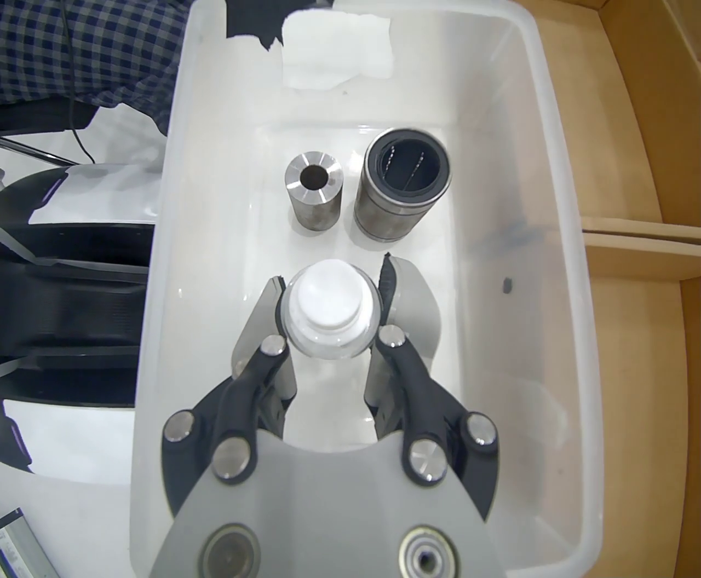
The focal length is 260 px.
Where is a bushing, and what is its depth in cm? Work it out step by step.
Position in the image: (314, 189)
Opposite edges: (287, 191), (341, 191)
Span in the image = 341 − 287 = 54 px
Actual span ≈ 3.4 cm
Distance = focal length × actual span / span in the image = 260 × 3.4 / 54 = 16.4 cm
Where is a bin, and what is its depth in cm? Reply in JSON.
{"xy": [552, 165], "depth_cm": 12.3}
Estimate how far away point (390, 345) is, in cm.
8.7
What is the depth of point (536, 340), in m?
0.133
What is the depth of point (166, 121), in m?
0.438
